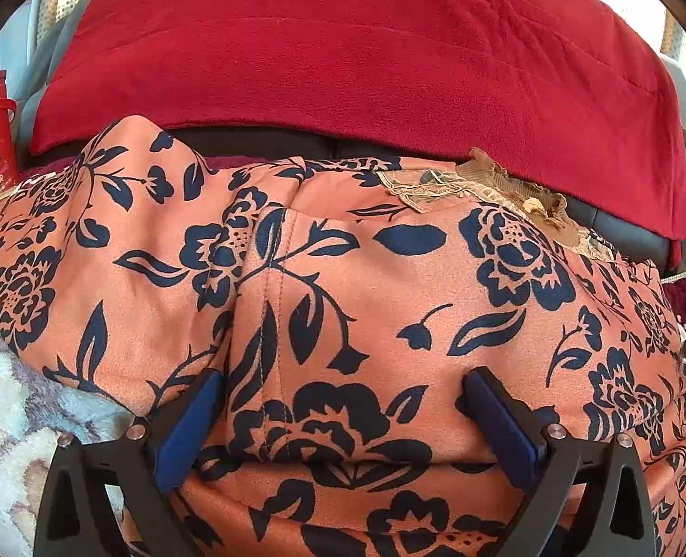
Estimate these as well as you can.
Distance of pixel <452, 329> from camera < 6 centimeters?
No.

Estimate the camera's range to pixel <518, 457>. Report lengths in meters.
~0.060 meters.

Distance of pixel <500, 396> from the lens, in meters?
~0.079 meters.

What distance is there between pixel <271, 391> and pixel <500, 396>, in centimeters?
~8.0 centimeters.

